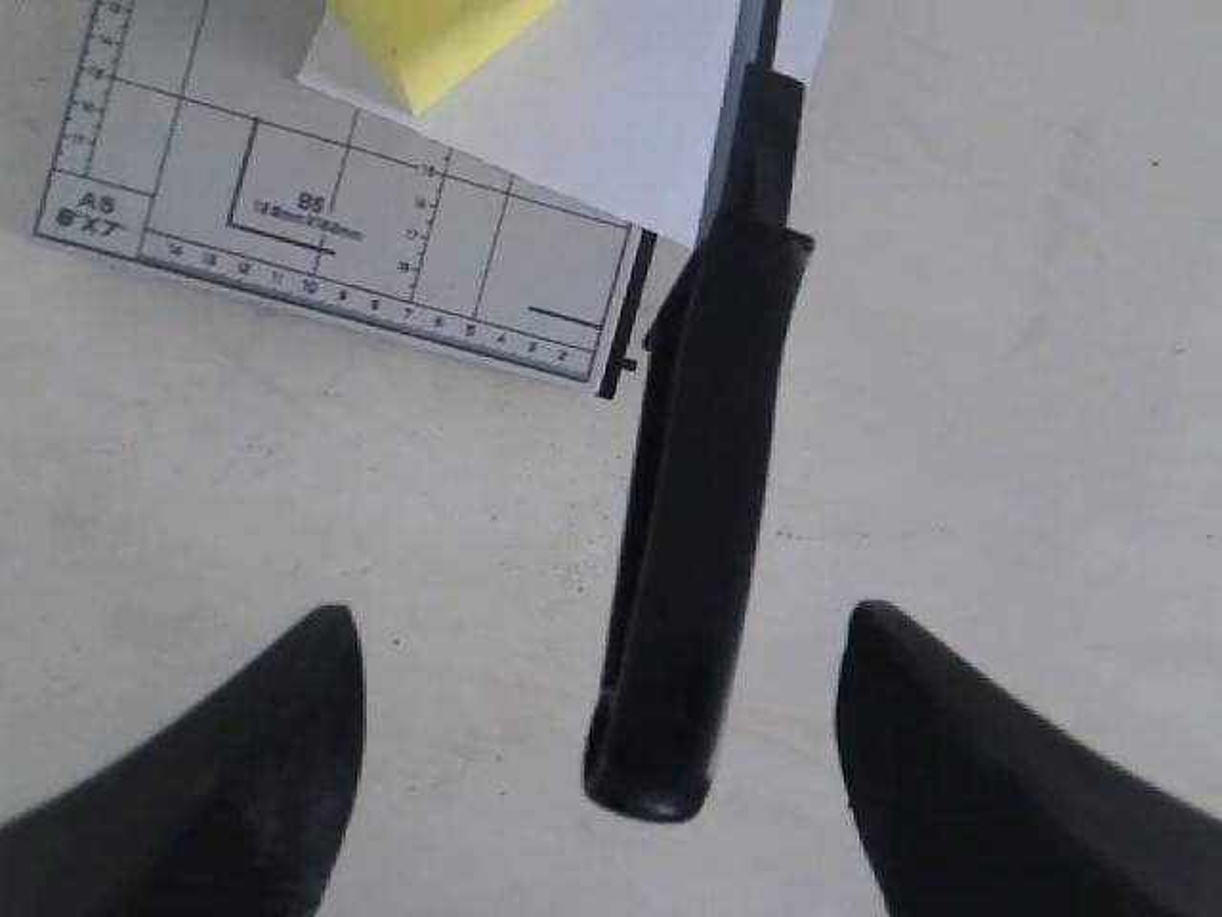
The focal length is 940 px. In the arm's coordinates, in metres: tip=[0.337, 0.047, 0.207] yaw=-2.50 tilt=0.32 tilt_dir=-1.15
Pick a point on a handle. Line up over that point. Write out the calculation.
Handle: pixel (697, 516)
Where the gripper would land: (603, 668)
Gap right in the image ≈ 0.008 m
Gap up in the image ≈ 0.023 m
Image right, in the arm's axes = (cos(yaw), sin(yaw)) = (cos(-2.50), sin(-2.50)) = (-0.801, -0.598)
Image up, in the arm's axes = (-sin(yaw), cos(yaw)) = (0.598, -0.801)
Move = gap right · image right + gap up · image up = 0.008 · (-0.801, -0.598) + 0.023 · (0.598, -0.801) = (0.007, -0.023) m
Target = tip + move = (0.337, 0.047) + (0.007, -0.023) = (0.344, 0.024) m
Length of the move = √(0.007² + (-0.023)²) = 0.024 m
Already lined up (within 0.02 m)? 0.024 ≥ 0.02, so no
